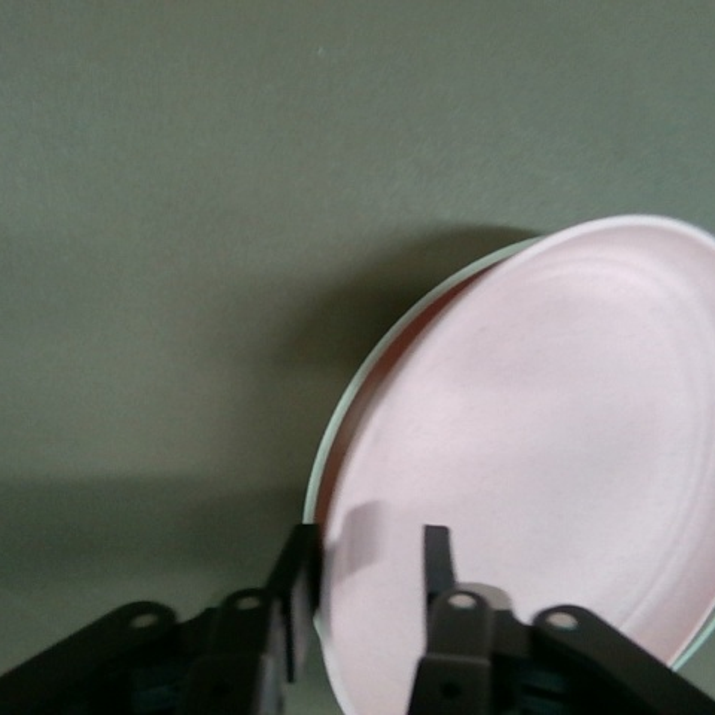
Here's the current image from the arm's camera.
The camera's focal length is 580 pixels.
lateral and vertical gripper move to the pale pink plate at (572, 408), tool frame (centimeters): 7.0 to the right, 4.2 up
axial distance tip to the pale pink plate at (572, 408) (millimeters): 46
